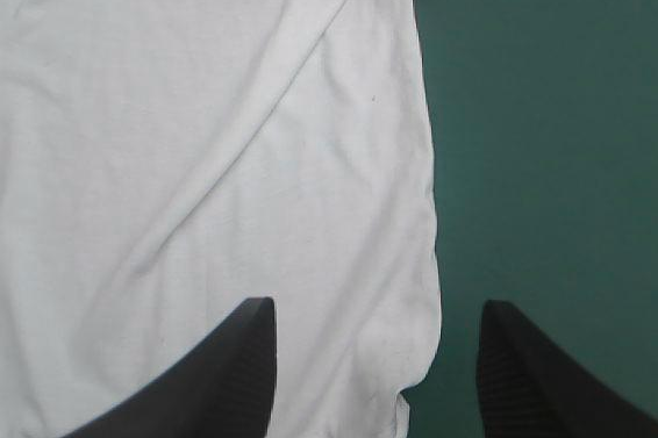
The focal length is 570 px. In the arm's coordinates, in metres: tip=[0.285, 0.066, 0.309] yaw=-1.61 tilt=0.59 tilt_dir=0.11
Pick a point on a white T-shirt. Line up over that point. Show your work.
White T-shirt: pixel (215, 139)
Going straight down, the gripper lands at: (408, 326)
Gap right in the picture: about -0.125 m
Gap up in the picture: about 0.116 m
Picture right, in the arm's axes = (cos(yaw), sin(yaw)) = (cos(-1.61), sin(-1.61)) = (-0.039, -0.999)
Picture up, in the arm's axes = (-sin(yaw), cos(yaw)) = (0.999, -0.039)
Move = gap right * picture right + gap up * picture up = -0.125 * (-0.039, -0.999) + 0.116 * (0.999, -0.039) = (0.121, 0.120) m
Goal = tip + move = (0.285, 0.066) + (0.121, 0.120) = (0.406, 0.186) m
Distance to move = sqrt(0.121^2 + 0.120^2) = 0.170 m
Lined up to begin with (within 0.02 m)? 0.170 >= 0.02, so no
